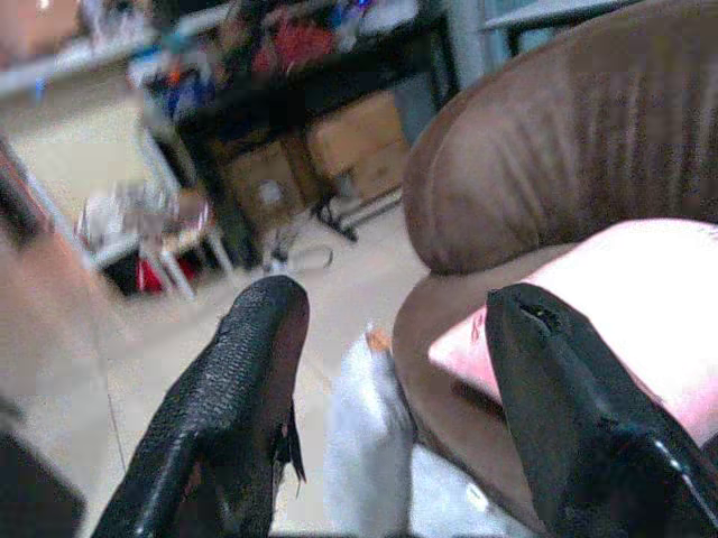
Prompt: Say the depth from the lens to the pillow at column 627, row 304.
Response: It's roughly 46.4 cm from the lens.

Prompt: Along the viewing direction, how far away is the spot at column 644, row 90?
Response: About 69.6 cm.

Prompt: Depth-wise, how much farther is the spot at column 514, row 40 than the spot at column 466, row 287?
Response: 31.3 cm more distance.

